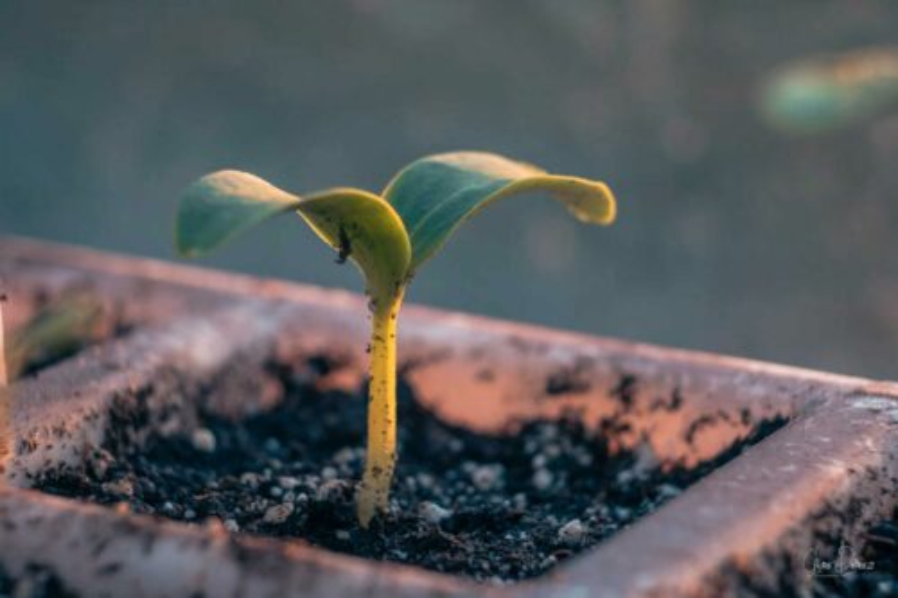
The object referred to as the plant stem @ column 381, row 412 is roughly 1.0 in long.
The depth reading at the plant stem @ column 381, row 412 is 8.7 in.
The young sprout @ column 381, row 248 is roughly 1.8 in across.
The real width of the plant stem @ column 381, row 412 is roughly 0.1 in.
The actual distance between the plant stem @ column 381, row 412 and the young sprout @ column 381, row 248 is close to 0.7 in.
